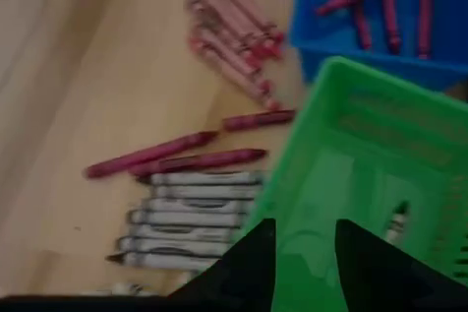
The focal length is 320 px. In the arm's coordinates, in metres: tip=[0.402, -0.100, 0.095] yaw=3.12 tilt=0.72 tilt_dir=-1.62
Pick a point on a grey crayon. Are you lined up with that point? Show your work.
Grey crayon: pixel (248, 177)
Where the gripper would land, going straight down: (293, 265)
Error right in the picture: about -0.029 m
Error up in the picture: about 0.054 m
Picture right, in the arm's axes = (cos(yaw), sin(yaw)) = (cos(3.12), sin(3.12)) = (-1.000, 0.022)
Picture up, in the arm's axes = (-sin(yaw), cos(yaw)) = (-0.022, -1.000)
Move = error right * picture right + error up * picture up = -0.029 * (-1.000, 0.022) + 0.054 * (-0.022, -1.000) = (0.028, -0.055) m
New position = tip + move = (0.402, -0.100) + (0.028, -0.055) = (0.430, -0.155) m
Distance to move = sqrt(0.028^2 + (-0.055)^2) = 0.062 m
Lined up (within 0.02 m)? 0.062 >= 0.02, so no
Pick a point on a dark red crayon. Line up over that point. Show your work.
Dark red crayon: pixel (197, 139)
Where the gripper would land, going straight down: (293, 265)
Error right in the picture: about -0.065 m
Error up in the picture: about 0.083 m
Picture right, in the arm's axes = (cos(yaw), sin(yaw)) = (cos(3.12), sin(3.12)) = (-1.000, 0.022)
Picture up, in the arm's axes = (-sin(yaw), cos(yaw)) = (-0.022, -1.000)
Move = error right * picture right + error up * picture up = -0.065 * (-1.000, 0.022) + 0.083 * (-0.022, -1.000) = (0.063, -0.084) m
New position = tip + move = (0.402, -0.100) + (0.063, -0.084) = (0.465, -0.184) m
Distance to move = sqrt(0.063^2 + (-0.084)^2) = 0.105 m
Lined up to begin with (within 0.02 m)? 0.105 >= 0.02, so no
